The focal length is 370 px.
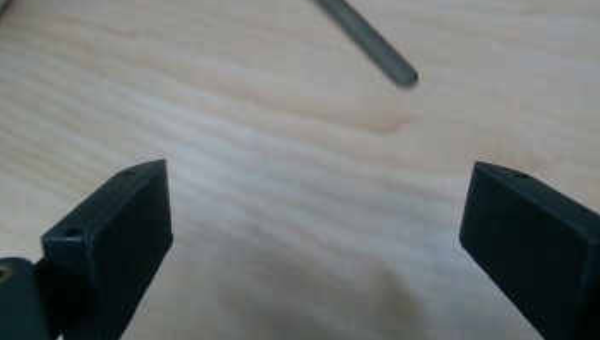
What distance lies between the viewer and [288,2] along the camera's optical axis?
7.60 inches

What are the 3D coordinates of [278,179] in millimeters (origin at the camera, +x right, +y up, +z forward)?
(-8, -3, 140)

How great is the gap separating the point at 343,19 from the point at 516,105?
8.7cm

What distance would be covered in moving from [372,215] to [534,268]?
64 mm

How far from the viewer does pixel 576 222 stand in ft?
0.218

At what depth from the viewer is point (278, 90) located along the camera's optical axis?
0.162m

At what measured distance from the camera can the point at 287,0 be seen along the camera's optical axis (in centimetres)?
19.3

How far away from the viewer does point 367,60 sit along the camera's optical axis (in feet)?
0.568

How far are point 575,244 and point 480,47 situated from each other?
0.142m

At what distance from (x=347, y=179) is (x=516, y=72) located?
3.91 inches

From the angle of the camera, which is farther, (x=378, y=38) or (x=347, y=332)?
(x=378, y=38)

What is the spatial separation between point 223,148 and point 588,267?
116 millimetres

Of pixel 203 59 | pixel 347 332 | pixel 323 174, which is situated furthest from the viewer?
pixel 203 59

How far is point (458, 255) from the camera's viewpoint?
13.0cm

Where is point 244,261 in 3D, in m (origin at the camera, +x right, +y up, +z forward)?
(-0.019, -0.031, 0.125)

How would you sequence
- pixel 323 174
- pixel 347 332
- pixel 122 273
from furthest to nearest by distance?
pixel 323 174 → pixel 347 332 → pixel 122 273

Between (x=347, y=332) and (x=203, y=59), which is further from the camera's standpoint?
(x=203, y=59)

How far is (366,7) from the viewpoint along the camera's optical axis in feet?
0.634

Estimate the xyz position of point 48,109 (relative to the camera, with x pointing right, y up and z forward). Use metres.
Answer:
(-0.108, 0.026, 0.152)

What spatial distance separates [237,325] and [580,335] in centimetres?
8.5

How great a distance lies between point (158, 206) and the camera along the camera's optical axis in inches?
3.28

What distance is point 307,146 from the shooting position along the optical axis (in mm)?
148

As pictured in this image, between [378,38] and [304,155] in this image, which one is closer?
[304,155]
